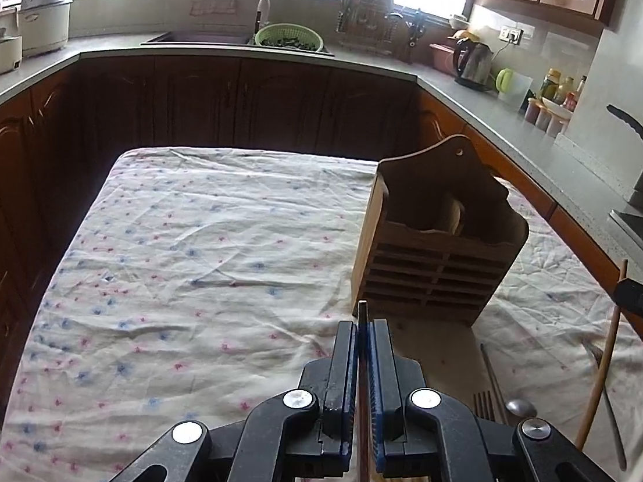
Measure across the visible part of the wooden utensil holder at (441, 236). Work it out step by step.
Real size ≈ 19.1 cm
Opposite edges: (426, 318), (465, 136)
Size in pixels = √((465 − 426)² + (318 − 136)²) = 186 px
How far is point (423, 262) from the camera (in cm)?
32.7
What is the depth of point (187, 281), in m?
0.345
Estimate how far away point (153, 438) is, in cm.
21.0
